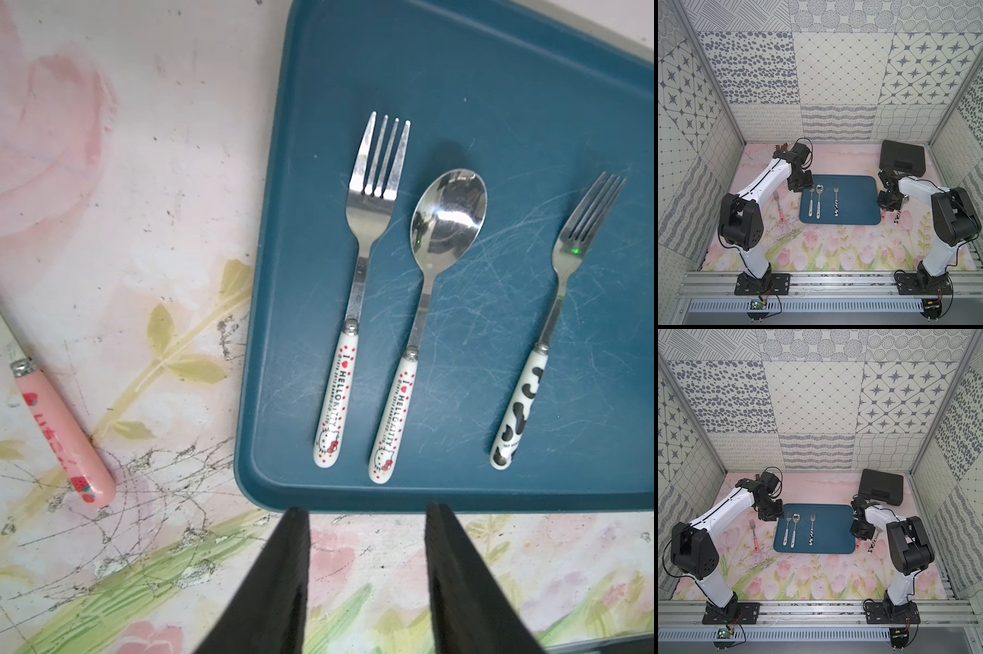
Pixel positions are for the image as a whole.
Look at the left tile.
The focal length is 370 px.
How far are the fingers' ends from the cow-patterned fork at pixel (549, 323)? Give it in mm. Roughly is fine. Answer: Distance from the fingertips to the cow-patterned fork at pixel (549, 323): 178 mm.
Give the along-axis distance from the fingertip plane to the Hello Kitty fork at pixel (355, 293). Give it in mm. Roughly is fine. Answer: Only counting the approach direction, the Hello Kitty fork at pixel (355, 293) is forward of the fingertip plane by 115 mm.
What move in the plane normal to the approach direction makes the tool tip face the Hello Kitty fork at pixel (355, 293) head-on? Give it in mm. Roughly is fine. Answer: The in-plane displacement between the gripper axis and the Hello Kitty fork at pixel (355, 293) amounts to 7 mm left and 13 mm up.
